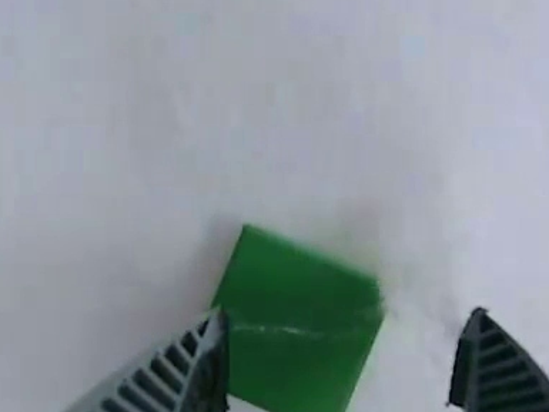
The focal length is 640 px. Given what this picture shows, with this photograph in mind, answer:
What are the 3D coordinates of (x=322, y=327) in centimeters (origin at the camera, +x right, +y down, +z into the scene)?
(1.0, 2.6, 13.6)

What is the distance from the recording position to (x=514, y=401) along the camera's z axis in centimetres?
9.9

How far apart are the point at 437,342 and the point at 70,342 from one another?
8.3cm

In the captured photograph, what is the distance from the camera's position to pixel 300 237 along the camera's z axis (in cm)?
14.4

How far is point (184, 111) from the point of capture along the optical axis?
0.483ft

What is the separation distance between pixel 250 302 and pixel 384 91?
5.5 centimetres

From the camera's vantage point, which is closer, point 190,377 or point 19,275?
point 190,377

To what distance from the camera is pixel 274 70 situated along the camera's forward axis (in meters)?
0.15

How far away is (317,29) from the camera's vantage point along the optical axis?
0.15m

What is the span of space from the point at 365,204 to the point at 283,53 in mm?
39

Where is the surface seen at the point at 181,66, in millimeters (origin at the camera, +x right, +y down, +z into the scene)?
(-21, -32, 148)

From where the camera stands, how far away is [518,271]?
0.14 metres

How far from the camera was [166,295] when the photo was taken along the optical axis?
0.15 m

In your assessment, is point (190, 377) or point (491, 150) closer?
point (190, 377)

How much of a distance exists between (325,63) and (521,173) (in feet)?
0.16

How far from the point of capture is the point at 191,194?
0.15 metres

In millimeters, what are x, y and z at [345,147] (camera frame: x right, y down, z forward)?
(16, -13, 145)

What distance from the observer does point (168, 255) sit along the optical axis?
0.480 ft

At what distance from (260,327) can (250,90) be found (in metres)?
0.05

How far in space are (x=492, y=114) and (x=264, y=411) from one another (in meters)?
0.08
